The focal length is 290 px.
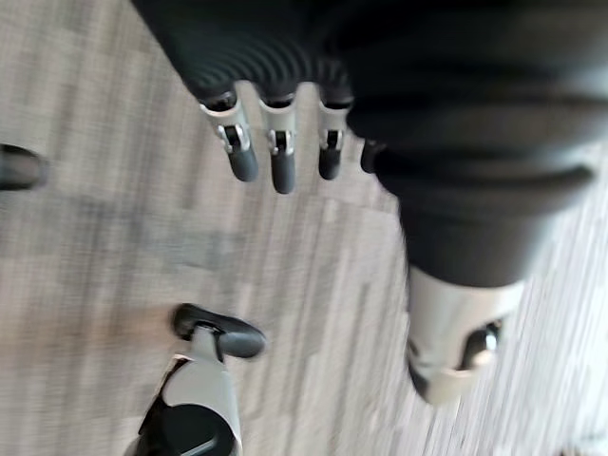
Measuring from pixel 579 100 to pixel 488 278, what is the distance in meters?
0.039

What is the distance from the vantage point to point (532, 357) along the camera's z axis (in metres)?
1.057

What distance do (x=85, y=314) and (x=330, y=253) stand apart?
47.6 cm

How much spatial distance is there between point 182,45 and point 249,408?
720 mm

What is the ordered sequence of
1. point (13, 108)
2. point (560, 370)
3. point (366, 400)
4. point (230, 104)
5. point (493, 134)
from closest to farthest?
point (493, 134) → point (230, 104) → point (13, 108) → point (366, 400) → point (560, 370)

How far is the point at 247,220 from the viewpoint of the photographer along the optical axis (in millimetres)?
589

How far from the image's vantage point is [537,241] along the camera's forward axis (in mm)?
64

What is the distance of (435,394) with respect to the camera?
0.307 ft

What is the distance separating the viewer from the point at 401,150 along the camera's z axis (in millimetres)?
63

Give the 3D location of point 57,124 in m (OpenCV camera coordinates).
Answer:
(-0.396, -0.168, 0.452)

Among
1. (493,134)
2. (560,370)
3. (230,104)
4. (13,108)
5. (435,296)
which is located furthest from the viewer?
(560,370)

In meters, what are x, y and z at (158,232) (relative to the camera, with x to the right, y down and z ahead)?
(-0.280, -0.003, 0.528)

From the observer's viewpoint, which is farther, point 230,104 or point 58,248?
point 58,248

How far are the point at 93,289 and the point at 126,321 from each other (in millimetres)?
79

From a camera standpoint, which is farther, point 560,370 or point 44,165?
point 560,370

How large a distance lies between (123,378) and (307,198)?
1.611ft

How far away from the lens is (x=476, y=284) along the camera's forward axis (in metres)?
0.070

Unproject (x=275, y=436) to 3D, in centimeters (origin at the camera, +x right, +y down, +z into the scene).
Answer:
(-8.8, 47.1, 67.5)

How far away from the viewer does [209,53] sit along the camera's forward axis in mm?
81

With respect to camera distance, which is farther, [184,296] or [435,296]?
[184,296]

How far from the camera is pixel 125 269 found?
0.516 meters

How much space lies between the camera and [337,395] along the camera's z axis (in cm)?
73.7

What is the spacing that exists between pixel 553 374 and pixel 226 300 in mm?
1298
